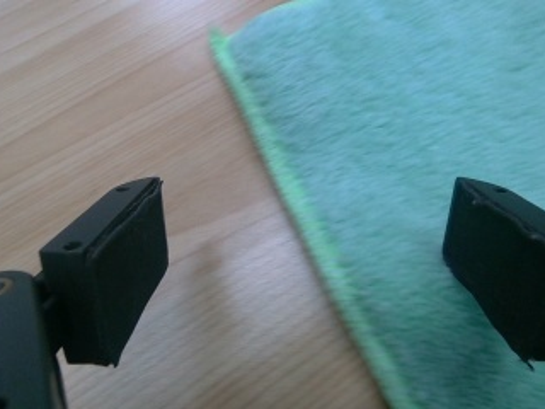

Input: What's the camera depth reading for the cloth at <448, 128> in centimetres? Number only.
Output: 13.3
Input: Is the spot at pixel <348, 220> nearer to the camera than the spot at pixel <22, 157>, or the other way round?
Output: spot at pixel <348, 220>
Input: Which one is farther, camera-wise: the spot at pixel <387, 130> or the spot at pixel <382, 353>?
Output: spot at pixel <387, 130>
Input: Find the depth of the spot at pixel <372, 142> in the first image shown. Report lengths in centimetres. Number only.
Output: 13.4
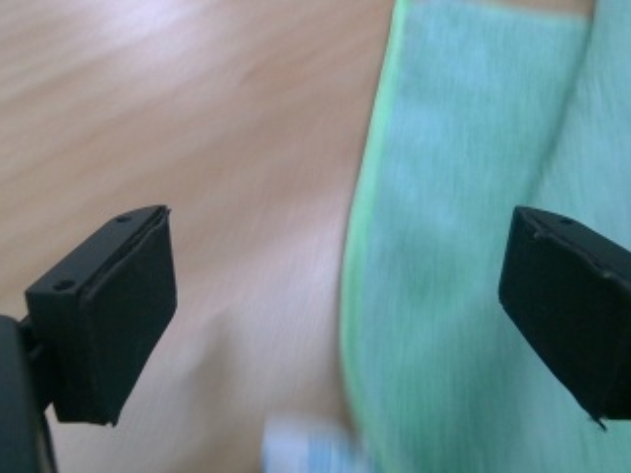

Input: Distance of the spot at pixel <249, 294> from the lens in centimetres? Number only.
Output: 13.8
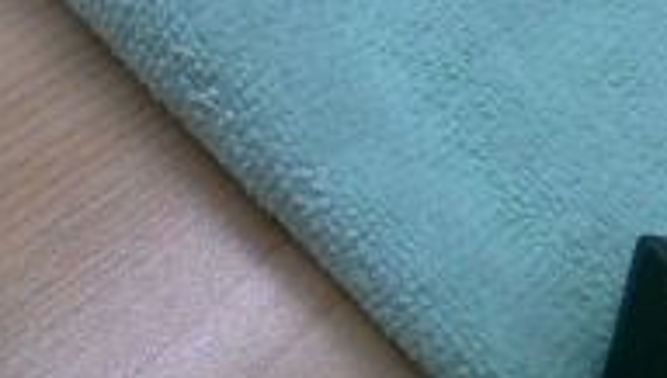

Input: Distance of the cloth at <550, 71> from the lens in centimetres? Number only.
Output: 11.9
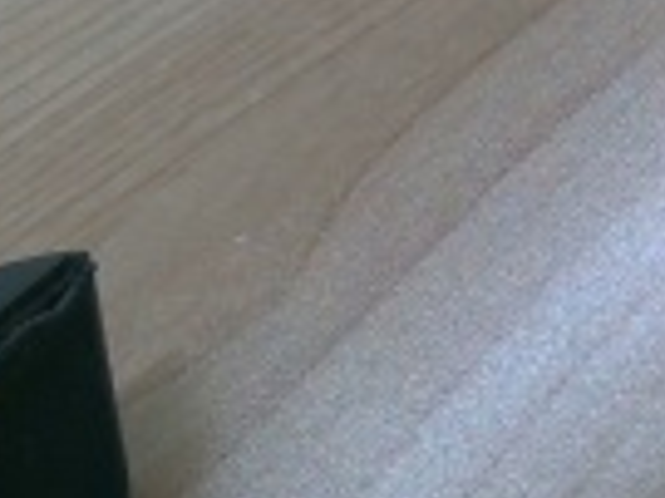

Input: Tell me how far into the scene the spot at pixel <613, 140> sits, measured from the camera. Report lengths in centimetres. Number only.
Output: 10.7
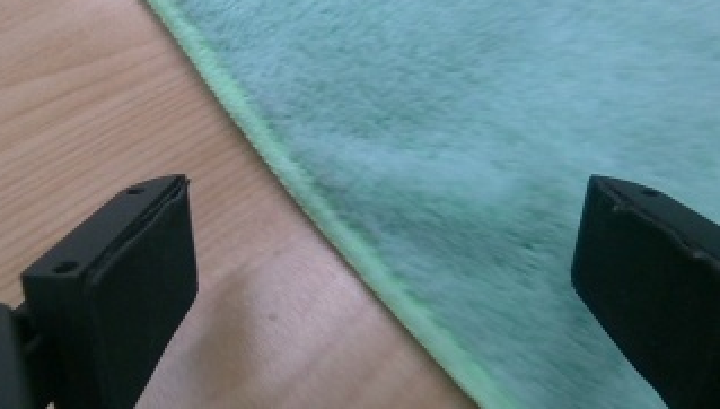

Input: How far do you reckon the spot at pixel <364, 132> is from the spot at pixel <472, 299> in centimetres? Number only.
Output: 5.0
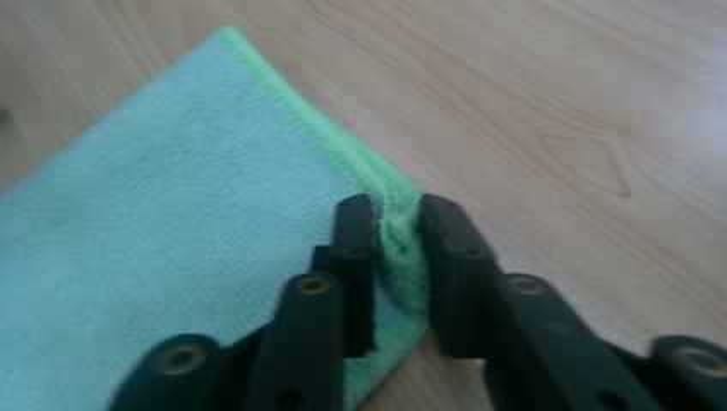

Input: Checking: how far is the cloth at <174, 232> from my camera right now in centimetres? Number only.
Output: 9.8
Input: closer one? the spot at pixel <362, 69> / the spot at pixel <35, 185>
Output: spot at pixel <35, 185>
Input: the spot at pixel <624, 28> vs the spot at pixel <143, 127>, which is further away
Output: spot at pixel <624, 28>
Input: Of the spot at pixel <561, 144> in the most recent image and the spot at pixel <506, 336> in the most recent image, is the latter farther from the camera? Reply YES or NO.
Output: NO
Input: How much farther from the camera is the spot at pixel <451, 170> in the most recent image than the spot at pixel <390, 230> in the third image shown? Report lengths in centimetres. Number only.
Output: 2.7
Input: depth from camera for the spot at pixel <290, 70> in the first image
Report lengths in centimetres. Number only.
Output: 14.8
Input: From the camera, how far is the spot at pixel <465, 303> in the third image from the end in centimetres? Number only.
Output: 10.3
